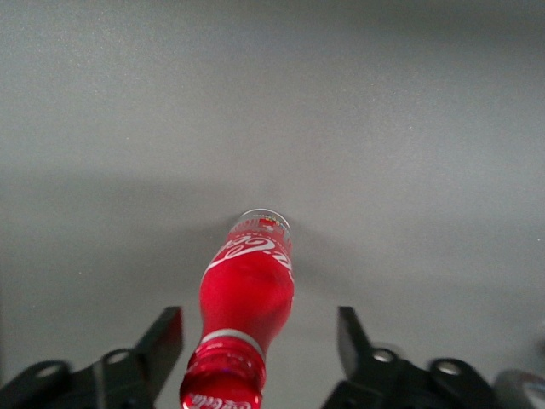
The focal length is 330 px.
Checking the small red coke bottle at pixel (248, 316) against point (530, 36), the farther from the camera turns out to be point (530, 36).
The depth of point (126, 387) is 8.1 cm.
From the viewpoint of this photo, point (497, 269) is 28.3 cm away.
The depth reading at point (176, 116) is 25.6 cm.
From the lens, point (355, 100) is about 25.5 cm away.
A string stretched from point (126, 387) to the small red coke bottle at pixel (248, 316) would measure 6.0 cm.
